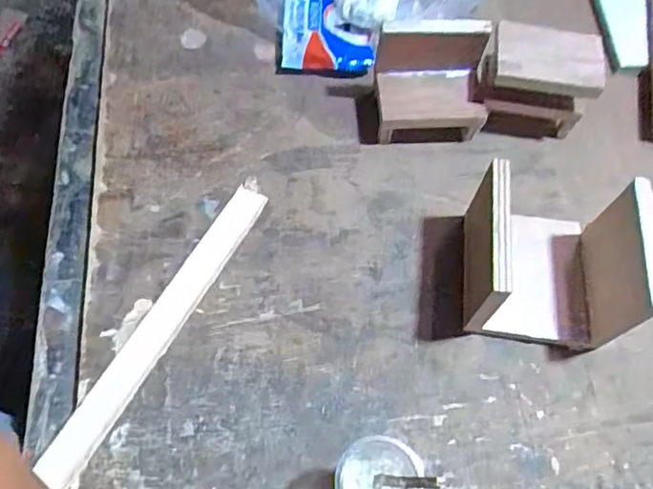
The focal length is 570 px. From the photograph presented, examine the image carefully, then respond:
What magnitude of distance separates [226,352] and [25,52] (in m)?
1.614

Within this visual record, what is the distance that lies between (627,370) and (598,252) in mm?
128

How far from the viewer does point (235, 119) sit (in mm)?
732

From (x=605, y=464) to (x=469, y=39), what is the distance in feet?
1.551

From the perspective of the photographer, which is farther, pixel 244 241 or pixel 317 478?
pixel 244 241

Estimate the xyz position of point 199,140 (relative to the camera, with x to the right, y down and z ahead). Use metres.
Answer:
(-0.160, -0.130, 0.721)

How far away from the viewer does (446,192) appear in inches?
27.01

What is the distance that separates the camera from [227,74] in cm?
75.7

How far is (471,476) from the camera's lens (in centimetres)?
55.4

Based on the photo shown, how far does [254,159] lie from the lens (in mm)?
704

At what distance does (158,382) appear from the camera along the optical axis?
582 mm

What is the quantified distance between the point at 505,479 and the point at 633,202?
0.970 ft

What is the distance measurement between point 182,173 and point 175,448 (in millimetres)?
318

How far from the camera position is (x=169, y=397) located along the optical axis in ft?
1.897

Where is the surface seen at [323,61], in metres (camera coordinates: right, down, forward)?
(-0.004, -0.243, 0.761)

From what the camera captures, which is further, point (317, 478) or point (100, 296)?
point (100, 296)

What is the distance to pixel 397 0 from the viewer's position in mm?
755

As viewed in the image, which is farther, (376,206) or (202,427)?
(376,206)

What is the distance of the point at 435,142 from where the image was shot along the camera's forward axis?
2.345ft

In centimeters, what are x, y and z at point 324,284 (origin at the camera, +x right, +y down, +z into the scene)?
(-0.3, 4.4, 63.9)

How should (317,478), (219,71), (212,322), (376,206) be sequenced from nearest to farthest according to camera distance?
(317,478)
(212,322)
(376,206)
(219,71)

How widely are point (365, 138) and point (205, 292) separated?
27.3 cm

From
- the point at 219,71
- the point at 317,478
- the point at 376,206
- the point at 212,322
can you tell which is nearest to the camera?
the point at 317,478
